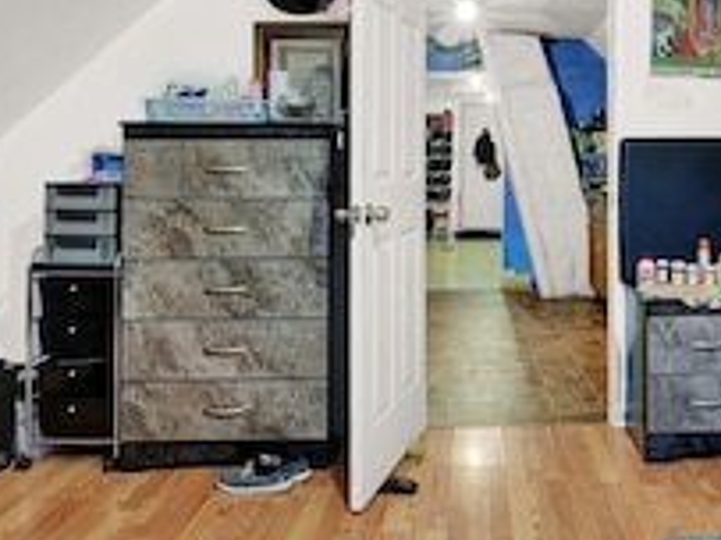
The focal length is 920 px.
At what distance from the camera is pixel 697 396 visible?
3236 mm

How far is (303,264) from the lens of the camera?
3.38 meters

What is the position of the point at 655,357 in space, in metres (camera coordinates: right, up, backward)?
(1.10, -0.32, -3.25)

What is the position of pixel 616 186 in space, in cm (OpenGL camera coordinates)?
(110, 36, -373)

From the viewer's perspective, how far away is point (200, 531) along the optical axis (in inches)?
115

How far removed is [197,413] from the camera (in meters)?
3.44

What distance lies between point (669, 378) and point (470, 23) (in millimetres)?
4004

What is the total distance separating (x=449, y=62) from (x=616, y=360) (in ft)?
20.4

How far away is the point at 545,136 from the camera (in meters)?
7.20

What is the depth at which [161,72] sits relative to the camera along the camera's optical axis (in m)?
3.90

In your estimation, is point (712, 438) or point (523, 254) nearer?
point (712, 438)

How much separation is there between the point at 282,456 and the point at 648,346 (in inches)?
54.5

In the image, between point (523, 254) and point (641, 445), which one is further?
point (523, 254)

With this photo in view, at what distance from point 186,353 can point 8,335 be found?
0.99 meters

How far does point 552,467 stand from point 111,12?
2412 mm

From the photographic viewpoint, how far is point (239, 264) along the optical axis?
3.40m

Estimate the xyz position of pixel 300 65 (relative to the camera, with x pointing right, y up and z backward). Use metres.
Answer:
(-0.22, 0.85, -3.84)

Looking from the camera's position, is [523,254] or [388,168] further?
[523,254]

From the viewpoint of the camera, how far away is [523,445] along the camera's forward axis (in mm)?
3558

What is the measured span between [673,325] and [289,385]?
1409 mm

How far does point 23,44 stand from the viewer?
11.4ft
